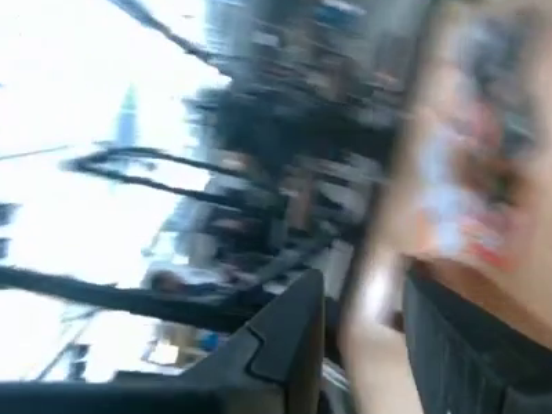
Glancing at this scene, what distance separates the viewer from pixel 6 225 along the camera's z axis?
6.953 feet

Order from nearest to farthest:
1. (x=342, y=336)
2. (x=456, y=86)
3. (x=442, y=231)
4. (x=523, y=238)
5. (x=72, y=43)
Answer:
(x=523, y=238)
(x=442, y=231)
(x=456, y=86)
(x=342, y=336)
(x=72, y=43)

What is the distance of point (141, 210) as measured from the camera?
6.926 feet

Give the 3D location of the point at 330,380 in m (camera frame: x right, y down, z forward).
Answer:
(0.090, 0.282, 0.713)

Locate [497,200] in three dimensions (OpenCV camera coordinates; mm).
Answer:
(201, -6, 385)

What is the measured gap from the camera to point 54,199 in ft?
6.972

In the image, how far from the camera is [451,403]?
7.6 centimetres

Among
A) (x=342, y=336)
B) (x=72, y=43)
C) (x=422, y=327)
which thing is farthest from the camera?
(x=72, y=43)

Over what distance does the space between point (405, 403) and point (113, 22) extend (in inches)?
77.92

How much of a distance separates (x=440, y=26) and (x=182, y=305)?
62.6 cm

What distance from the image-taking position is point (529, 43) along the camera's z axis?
1.313 ft

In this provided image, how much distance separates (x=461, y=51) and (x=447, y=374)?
591 millimetres

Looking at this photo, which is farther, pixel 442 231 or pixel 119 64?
pixel 119 64

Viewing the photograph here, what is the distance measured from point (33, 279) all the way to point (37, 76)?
1512 millimetres

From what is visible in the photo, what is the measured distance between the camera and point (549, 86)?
35.0 cm

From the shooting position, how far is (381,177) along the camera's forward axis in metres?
0.752

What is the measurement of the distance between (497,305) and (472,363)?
0.315 metres

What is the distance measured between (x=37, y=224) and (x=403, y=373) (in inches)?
80.76

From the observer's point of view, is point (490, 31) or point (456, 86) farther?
point (456, 86)

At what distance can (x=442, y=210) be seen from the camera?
0.498m

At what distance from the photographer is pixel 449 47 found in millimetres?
628

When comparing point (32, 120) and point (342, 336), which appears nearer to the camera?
point (342, 336)

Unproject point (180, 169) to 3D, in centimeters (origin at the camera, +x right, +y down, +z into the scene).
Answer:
(-37.5, -15.0, 183.1)
